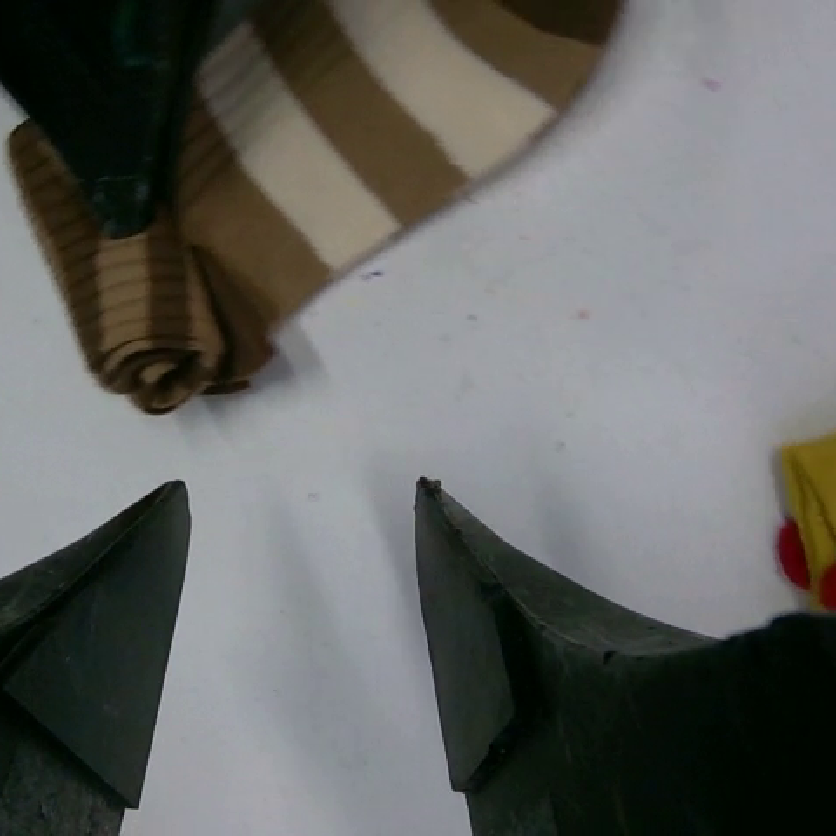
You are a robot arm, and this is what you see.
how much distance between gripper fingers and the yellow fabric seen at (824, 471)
143 mm
